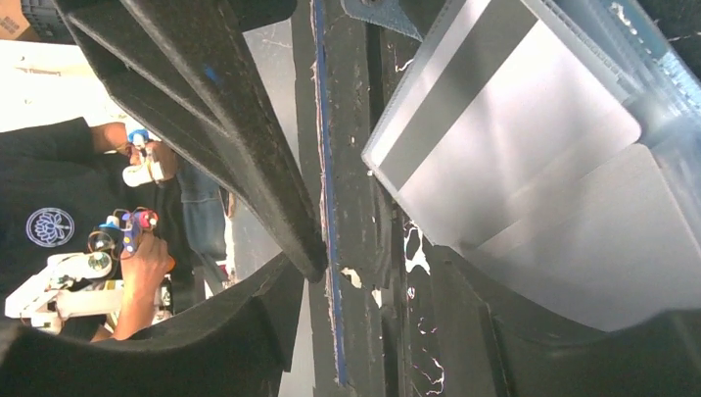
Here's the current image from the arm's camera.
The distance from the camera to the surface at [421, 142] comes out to 14.6cm.
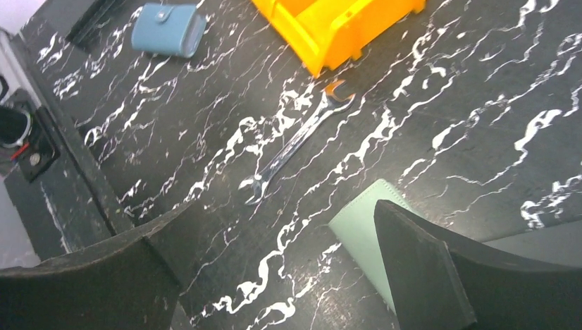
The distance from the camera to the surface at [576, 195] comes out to 26.5cm.
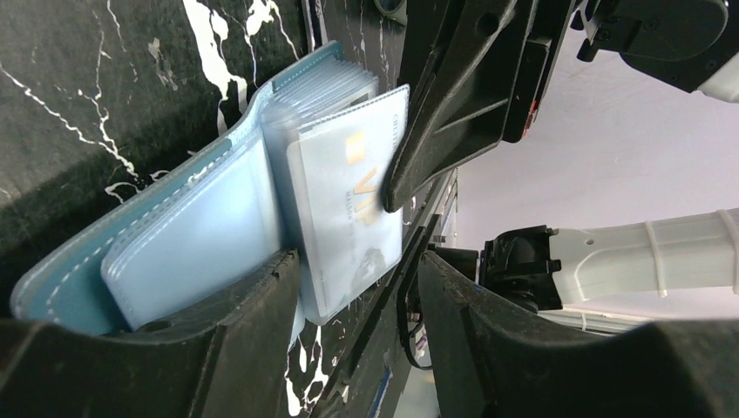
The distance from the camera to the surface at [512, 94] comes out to 17.8cm.
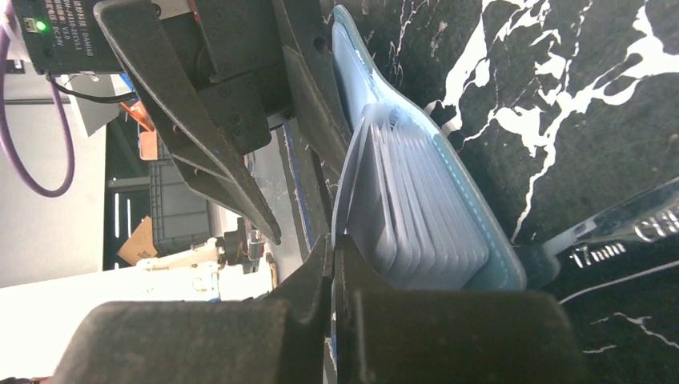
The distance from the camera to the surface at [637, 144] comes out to 7.3cm.
